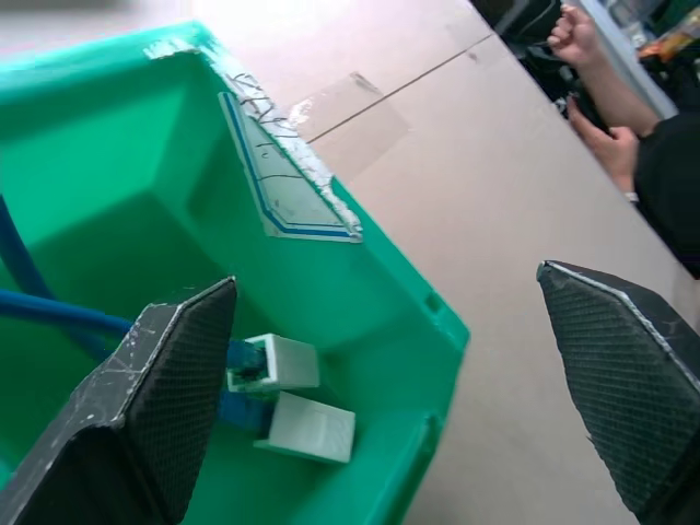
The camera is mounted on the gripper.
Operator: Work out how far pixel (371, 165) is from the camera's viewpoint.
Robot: 29.9 centimetres.
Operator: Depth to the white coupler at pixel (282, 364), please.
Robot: 16.7 centimetres.
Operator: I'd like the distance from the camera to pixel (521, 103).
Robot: 48.9 centimetres.
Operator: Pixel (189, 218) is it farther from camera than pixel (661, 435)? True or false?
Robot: True.
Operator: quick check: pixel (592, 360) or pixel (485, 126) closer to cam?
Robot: Pixel (592, 360).
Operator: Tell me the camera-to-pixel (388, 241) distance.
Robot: 15.6 centimetres.
